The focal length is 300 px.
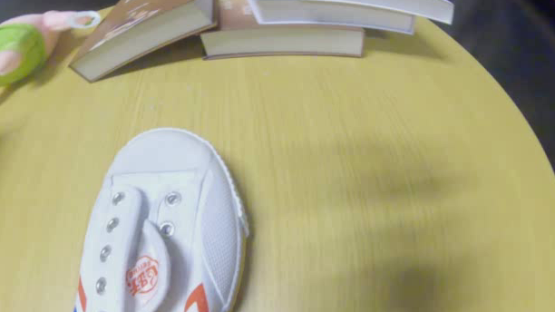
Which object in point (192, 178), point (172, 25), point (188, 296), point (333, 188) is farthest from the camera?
point (172, 25)

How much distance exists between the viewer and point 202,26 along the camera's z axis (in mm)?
260

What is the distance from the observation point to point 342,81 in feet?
0.881

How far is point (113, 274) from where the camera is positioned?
0.120 metres

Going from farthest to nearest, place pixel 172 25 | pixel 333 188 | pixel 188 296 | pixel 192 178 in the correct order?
pixel 172 25 → pixel 333 188 → pixel 192 178 → pixel 188 296

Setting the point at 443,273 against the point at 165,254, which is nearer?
the point at 165,254

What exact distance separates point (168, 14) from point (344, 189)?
232mm

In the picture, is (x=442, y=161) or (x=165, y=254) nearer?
(x=165, y=254)

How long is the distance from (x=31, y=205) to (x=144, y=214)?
0.501 ft

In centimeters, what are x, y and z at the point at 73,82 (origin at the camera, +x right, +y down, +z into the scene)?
(-23.3, -12.2, 29.8)

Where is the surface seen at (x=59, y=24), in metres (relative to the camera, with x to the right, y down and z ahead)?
(-0.278, -0.251, 0.311)

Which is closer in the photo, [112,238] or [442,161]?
[112,238]

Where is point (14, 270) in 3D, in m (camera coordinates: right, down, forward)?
(-0.217, 0.098, 0.158)

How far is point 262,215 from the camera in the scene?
0.625 feet

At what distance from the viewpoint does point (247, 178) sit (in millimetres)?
207

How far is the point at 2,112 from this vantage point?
28.7cm

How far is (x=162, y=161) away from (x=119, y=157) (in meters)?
0.034

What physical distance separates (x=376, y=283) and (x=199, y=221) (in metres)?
0.120

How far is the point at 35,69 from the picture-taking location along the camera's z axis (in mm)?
324

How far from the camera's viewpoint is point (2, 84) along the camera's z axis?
0.290 meters

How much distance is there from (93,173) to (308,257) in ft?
0.612

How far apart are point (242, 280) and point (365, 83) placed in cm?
22.2

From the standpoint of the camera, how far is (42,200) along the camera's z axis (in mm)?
199
